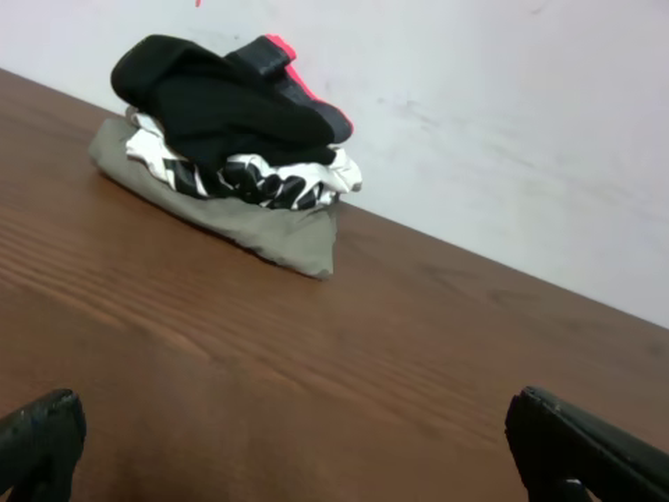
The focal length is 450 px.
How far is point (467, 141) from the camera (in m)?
0.573
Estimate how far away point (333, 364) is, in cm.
35.8
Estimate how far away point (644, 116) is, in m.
0.537
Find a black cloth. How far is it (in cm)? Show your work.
Pixel: (226, 117)
Edges: (126, 55), (285, 164)
Span in the image = sqrt((285 - 126)^2 + (164 - 55)^2) = 193 px
Real span ≈ 18.7 cm
Depth = focal length * real span / span in the image = 450 * 18.7 / 193 = 43.6 cm
